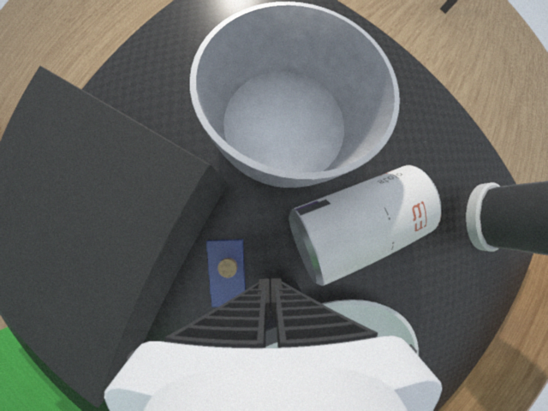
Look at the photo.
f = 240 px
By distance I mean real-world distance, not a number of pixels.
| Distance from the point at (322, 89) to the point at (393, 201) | 5.4 inches |
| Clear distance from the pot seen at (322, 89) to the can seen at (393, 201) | 0.5 inches |
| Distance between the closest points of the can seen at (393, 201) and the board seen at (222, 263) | 1.7 inches |
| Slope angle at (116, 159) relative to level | 0 deg |
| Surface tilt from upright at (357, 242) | 82 deg |
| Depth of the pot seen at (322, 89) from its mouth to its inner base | 3.5 inches |
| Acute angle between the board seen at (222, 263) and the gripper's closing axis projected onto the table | 89 deg |
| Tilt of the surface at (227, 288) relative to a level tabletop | 0 deg |
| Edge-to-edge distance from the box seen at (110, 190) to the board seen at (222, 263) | 0.4 inches |
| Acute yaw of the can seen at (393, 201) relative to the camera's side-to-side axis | 20 deg |
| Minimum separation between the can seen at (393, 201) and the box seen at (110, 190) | 2.4 inches |
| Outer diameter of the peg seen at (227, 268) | 0.6 inches |
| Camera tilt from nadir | 4 deg |
